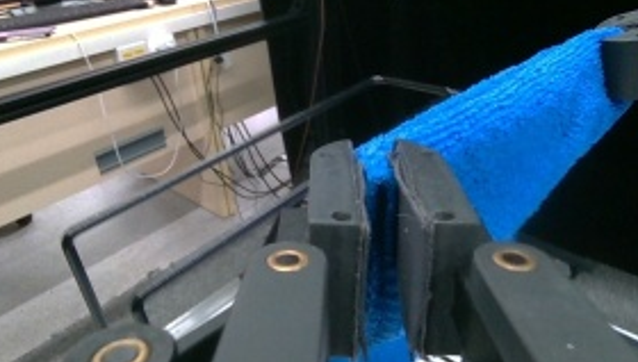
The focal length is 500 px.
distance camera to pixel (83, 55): 119.3 cm
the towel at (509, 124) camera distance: 13.5 cm
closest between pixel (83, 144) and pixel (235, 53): pixel (83, 144)
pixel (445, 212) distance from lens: 7.7 cm
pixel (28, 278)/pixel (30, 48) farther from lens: pixel (28, 278)
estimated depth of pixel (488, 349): 6.7 cm
